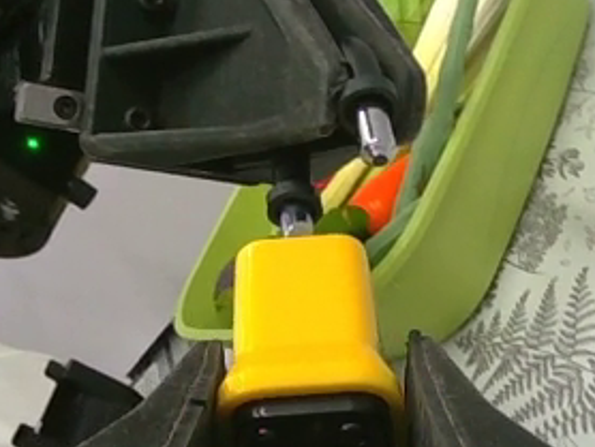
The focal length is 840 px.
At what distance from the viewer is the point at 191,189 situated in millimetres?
812

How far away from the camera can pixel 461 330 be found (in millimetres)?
481

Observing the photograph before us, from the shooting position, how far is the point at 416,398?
12.2 cm

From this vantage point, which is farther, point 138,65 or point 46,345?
point 46,345

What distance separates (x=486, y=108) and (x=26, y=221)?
0.852 feet

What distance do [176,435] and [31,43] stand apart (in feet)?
0.728

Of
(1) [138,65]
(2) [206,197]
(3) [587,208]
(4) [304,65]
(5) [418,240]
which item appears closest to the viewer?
(4) [304,65]

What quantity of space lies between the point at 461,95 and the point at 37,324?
0.514 meters

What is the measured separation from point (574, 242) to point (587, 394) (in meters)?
0.100

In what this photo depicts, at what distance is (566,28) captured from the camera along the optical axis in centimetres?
54.0

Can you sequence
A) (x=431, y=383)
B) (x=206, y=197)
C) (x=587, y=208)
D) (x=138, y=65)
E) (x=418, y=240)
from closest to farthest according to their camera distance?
(x=431, y=383) → (x=138, y=65) → (x=418, y=240) → (x=587, y=208) → (x=206, y=197)

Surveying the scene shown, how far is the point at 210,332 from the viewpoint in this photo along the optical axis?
1.797 feet

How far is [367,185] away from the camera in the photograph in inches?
19.55

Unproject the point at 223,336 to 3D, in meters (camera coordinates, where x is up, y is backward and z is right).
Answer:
(-0.071, -0.528, -0.046)

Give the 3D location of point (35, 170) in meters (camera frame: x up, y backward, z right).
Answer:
(0.019, -0.310, -0.095)

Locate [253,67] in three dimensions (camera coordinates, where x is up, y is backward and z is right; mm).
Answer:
(30, -166, -8)

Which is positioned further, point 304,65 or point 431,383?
point 304,65

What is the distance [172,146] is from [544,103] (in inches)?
15.10

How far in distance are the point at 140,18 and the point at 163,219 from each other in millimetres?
621

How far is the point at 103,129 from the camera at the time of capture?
19.7cm

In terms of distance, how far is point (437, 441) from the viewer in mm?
102

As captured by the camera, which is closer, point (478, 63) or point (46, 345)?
point (478, 63)

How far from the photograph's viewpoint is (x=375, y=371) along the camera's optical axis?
12.0 centimetres
